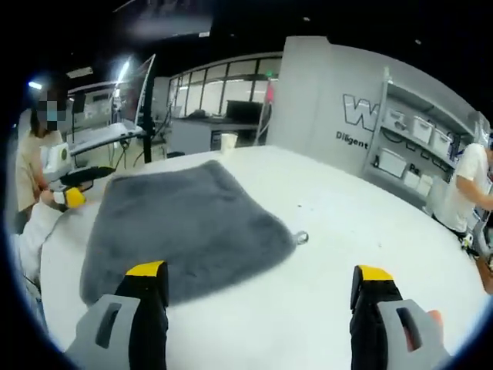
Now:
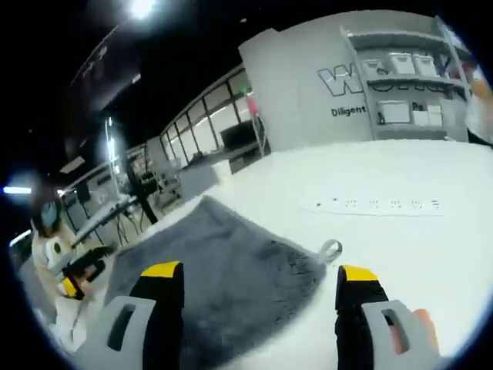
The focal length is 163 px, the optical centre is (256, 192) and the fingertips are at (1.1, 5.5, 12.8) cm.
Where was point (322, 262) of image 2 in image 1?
[295, 243]
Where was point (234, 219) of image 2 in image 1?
[239, 189]
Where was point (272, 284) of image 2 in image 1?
[260, 245]
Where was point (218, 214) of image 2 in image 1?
[224, 180]
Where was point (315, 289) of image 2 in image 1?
[286, 257]
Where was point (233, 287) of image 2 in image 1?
[229, 240]
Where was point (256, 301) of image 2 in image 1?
[244, 253]
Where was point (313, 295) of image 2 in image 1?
[284, 260]
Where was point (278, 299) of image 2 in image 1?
[262, 255]
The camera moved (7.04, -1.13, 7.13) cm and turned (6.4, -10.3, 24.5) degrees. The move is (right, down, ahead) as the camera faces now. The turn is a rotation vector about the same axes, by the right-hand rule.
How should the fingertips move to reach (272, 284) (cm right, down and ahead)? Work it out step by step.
In image 1: (260, 245)
Lens distortion: significant, but it mostly cancels in the depth
With the camera's turn undone = (260, 245) rotated by (-6.4, 10.3, -24.5) degrees = (317, 254)
Parallax in x = 317 - 272 = 45 px
Pixels from centre = 317 - 256 = 61 px
Depth = (focal length * move right - pixels from centre * move ahead) / parallax = (163 * 7.04 - 61 * 7.13) / 45 = (1147.52 - 434.93) / 45 = 712.59 / 45 = 15.8 cm
Right of the camera ≈ 1.8 cm
Down from the camera ≈ 10.0 cm
From the fingertips = (right, down, depth) - fingertips = (1.8, 10.0, 15.8) - (1.1, 5.5, 12.8) = (0.7, 4.5, 3.0) cm
Between the fingers? no
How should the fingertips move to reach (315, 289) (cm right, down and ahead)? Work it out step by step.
In image 1: (286, 257)
Lens distortion: too large to triangulate
Depth by eye ≈ 13.8 cm
Right of the camera ≈ 6.1 cm
Down from the camera ≈ 10.0 cm
From the fingertips = (right, down, depth) - fingertips = (6.1, 10.0, 13.8) - (1.1, 5.5, 12.8) = (5.0, 4.5, 1.0) cm
Between the fingers? no
